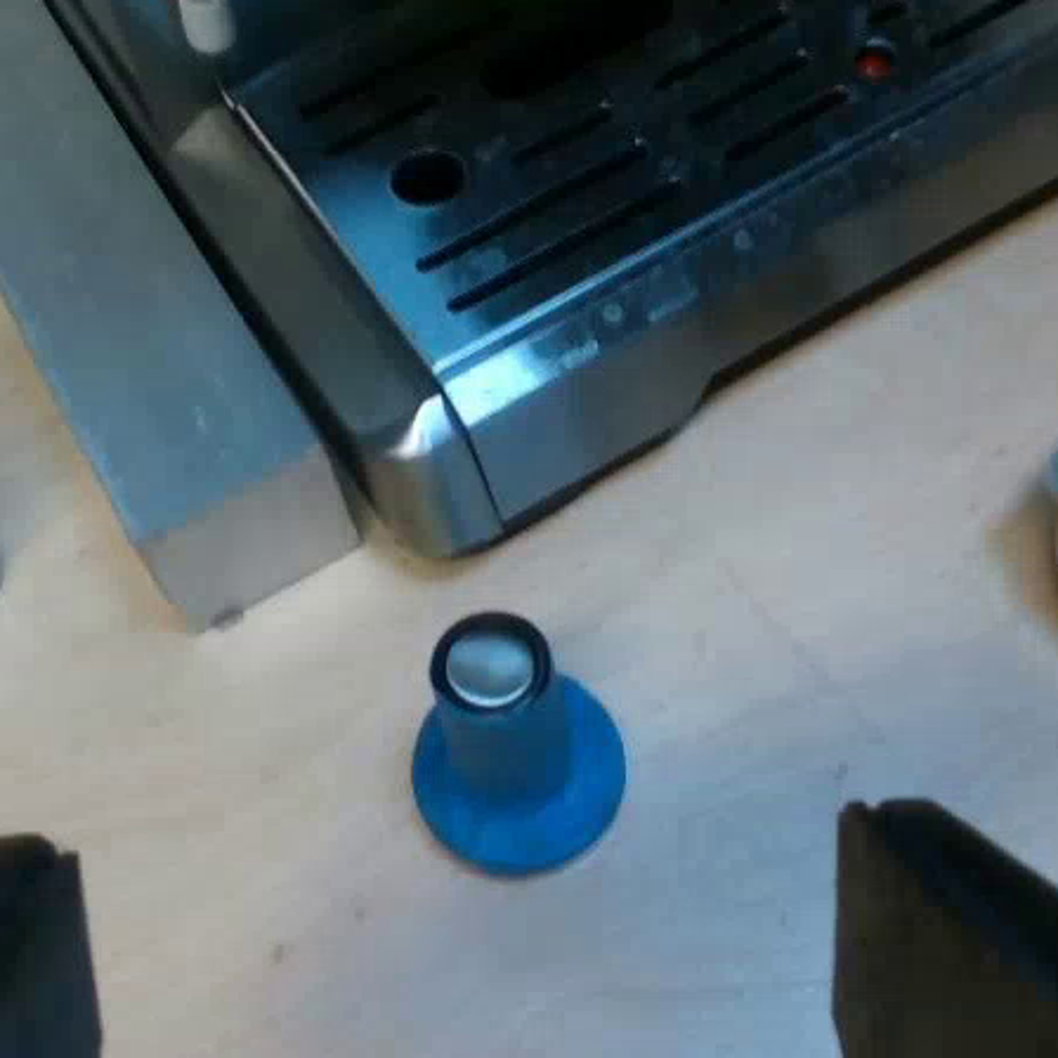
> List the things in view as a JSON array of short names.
["metal machine with slotted drip tray", "grey metal box", "object with round blue base", "pale wooden surface", "two dark gripper fingers"]
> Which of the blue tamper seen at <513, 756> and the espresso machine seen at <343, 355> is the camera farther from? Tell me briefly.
That would be the espresso machine.
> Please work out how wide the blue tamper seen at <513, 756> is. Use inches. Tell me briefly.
Close to 1.9 inches.
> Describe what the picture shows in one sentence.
A gripper's two dark fingers reach over a pale wooden surface toward a tamper-like object with a round blue base, in front of a metal espresso machine with a slotted drip tray.
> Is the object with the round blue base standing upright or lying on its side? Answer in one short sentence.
It is standing upright.
